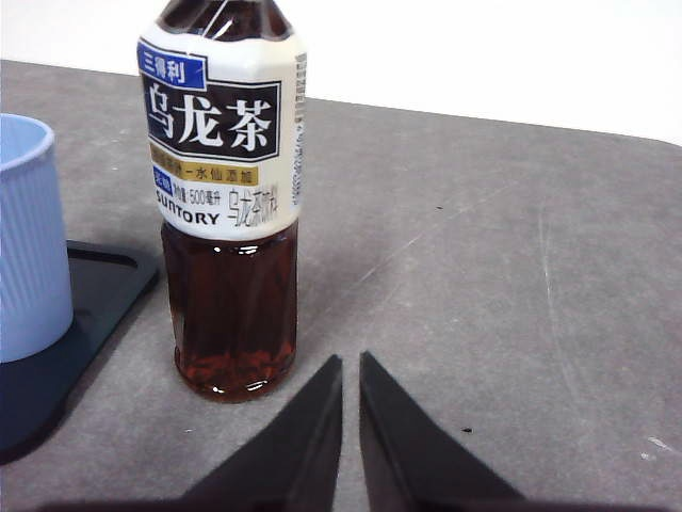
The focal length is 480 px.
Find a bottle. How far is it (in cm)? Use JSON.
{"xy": [221, 63], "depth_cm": 15.4}
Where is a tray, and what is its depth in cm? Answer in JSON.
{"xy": [110, 276], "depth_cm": 30.9}
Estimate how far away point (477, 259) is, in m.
0.37
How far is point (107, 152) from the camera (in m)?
0.46
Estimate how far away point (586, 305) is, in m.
0.34
